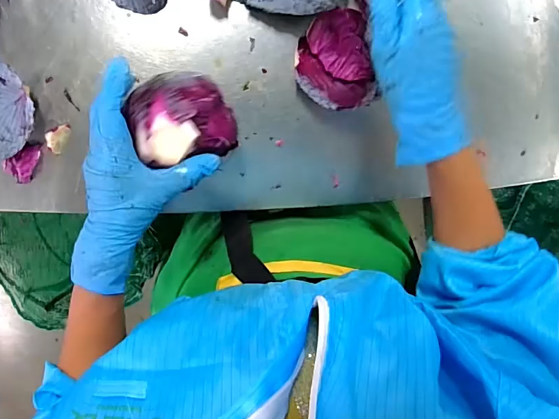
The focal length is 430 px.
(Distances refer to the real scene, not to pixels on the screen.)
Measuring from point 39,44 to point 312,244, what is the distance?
0.390 metres

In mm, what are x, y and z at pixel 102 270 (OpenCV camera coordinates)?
(-148, 57, 344)

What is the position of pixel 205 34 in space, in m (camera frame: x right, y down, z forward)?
(-0.078, -0.189, 0.432)

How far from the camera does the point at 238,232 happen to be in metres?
0.477

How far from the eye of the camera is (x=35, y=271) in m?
0.675

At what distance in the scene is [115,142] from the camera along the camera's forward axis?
13.06 inches

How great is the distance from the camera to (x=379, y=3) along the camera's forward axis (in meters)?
0.284

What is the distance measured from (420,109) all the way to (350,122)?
203mm

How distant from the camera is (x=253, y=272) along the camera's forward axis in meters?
0.414

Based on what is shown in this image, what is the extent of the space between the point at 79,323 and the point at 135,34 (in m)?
0.313

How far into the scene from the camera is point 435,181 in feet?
1.122

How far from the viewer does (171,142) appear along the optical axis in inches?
13.77

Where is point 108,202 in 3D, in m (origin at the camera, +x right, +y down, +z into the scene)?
(-0.143, -0.003, 0.341)

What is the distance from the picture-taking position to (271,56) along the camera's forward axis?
1.448 feet

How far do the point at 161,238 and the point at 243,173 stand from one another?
0.221 metres

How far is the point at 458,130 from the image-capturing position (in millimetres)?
311
